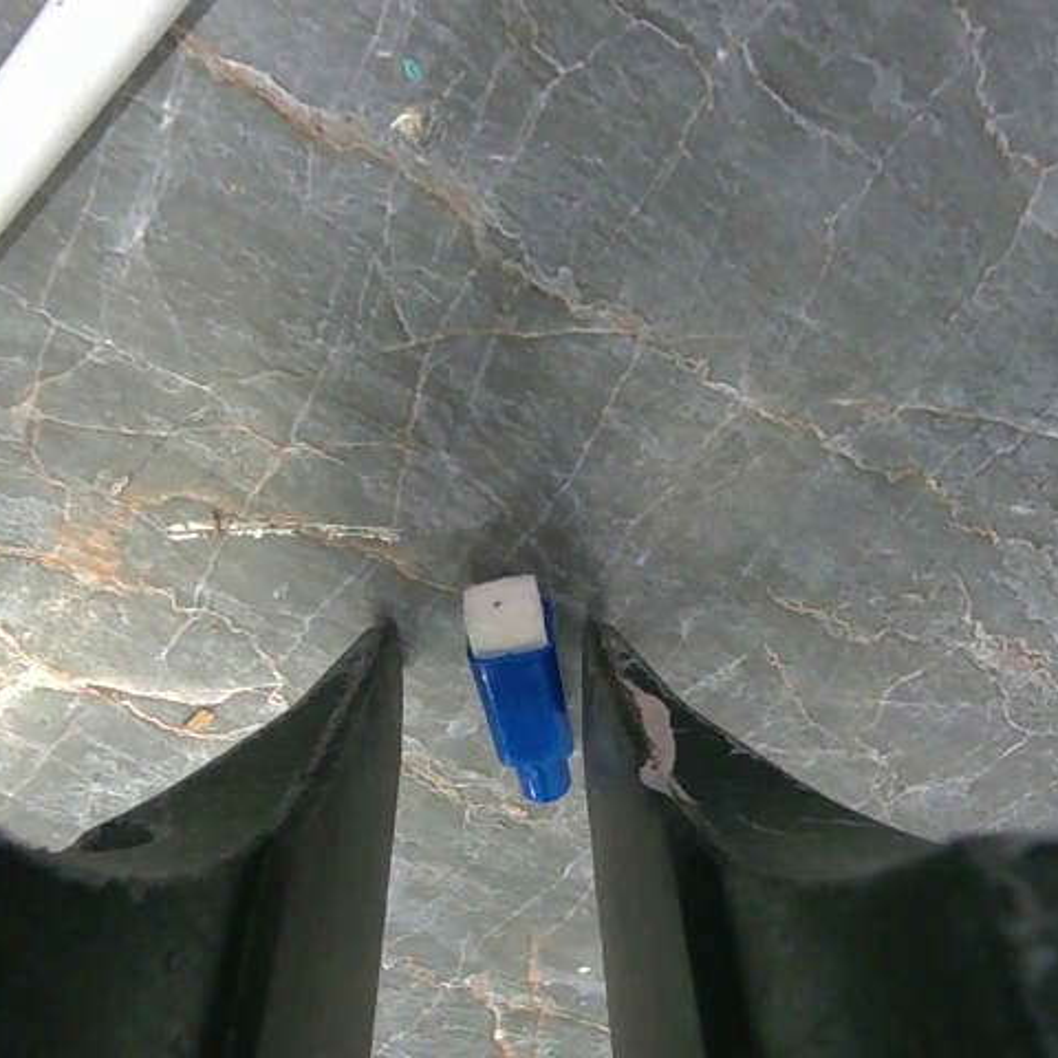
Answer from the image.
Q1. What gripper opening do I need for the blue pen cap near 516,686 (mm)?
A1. 13mm

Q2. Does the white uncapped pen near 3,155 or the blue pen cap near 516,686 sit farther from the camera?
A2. the blue pen cap

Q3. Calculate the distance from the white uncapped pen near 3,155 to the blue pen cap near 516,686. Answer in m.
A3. 0.094m

